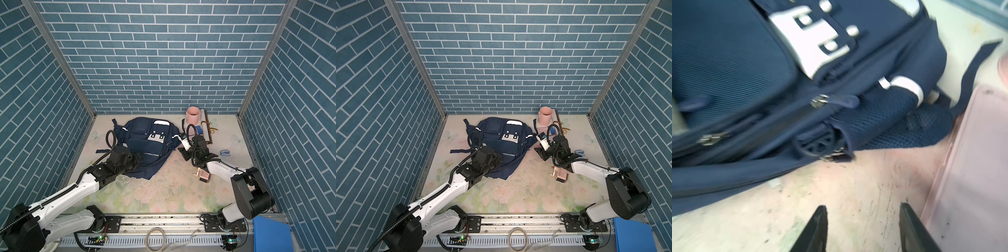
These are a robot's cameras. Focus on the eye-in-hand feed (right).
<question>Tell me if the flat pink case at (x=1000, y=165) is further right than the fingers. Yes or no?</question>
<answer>yes</answer>
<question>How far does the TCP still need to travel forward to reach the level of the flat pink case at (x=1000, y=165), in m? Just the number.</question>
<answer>0.072</answer>
